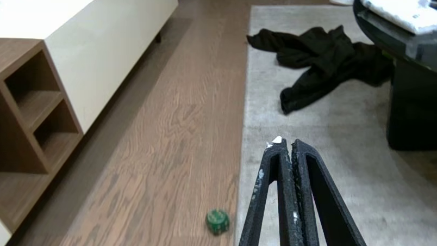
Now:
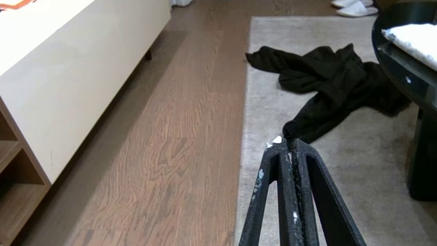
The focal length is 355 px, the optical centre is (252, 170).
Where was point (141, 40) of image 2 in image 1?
[153, 21]
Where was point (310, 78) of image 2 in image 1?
[304, 54]
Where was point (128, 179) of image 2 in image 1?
[146, 137]
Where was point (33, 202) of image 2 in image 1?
[69, 146]
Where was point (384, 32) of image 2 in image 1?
[362, 0]
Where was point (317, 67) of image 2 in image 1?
[310, 45]
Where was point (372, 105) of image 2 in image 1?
[359, 78]
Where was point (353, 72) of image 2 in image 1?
[342, 48]
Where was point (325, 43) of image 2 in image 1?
[318, 25]
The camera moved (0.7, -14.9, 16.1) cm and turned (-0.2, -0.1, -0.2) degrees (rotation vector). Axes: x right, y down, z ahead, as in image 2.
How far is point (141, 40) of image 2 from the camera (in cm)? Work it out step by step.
Match in image 1: (153, 21)
Lens distortion: small
Corrected for the turn = (153, 21) rotated by (0.2, 0.1, 0.2) degrees = (154, 19)
Shift in y = 19 - 40 = -21 px
Pixels from centre = 19 - 170 = -151 px
Depth = (focal length · move down - pixels from centre · move ahead) / shift = (355 · (-14.9) - (-151) · 16.1) / (-21) = (-5289.5 - (-2431.1)) / (-21) = -2858.4 / (-21) = 136.1 cm
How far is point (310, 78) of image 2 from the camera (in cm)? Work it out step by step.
Match in image 1: (304, 54)
Lens distortion: small
Corrected for the turn = (304, 54) rotated by (0.2, 0.1, 0.2) degrees = (305, 53)
Shift in y = 53 - 78 = -25 px
Pixels from centre = 53 - 170 = -117 px
Depth = (focal length · move down - pixels from centre · move ahead) / shift = (355 · (-14.9) - (-117) · 16.1) / (-25) = (-5289.5 - (-1883.7)) / (-25) = -3405.8 / (-25) = 136.2 cm
